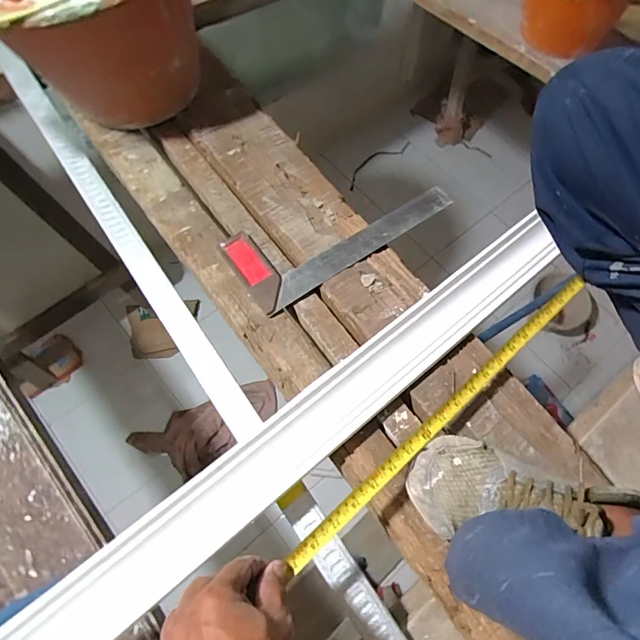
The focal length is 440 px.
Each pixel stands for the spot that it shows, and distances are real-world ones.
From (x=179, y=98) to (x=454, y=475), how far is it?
0.612m

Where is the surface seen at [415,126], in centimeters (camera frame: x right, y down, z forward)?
(46.9, -91.1, 208.5)

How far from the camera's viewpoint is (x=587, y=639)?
0.110 metres

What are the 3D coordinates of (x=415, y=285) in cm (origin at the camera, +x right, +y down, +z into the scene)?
(12.7, -4.3, 56.0)

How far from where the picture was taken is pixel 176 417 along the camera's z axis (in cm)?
171.1

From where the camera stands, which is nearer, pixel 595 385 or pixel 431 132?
pixel 595 385

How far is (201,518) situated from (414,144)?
202.8 centimetres

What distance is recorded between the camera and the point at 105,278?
1654 millimetres

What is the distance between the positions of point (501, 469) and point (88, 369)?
1805 millimetres

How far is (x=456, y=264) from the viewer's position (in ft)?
6.181

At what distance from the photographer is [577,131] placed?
1.436ft

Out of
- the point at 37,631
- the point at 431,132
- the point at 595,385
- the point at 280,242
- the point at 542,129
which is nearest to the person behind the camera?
the point at 37,631

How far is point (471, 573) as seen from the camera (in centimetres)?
22.8

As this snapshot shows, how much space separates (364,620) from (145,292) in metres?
0.465

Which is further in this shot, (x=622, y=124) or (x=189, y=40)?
(x=189, y=40)

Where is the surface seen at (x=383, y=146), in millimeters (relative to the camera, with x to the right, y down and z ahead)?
(314, -814, 2088)

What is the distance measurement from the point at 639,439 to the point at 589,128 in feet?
1.263

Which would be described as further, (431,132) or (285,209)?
(431,132)

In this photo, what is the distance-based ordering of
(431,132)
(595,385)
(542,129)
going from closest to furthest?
(542,129) < (595,385) < (431,132)

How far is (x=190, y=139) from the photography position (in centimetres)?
66.5

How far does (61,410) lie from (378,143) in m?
1.715

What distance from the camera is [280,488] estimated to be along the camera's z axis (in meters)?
0.448

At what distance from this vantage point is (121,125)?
67.4cm
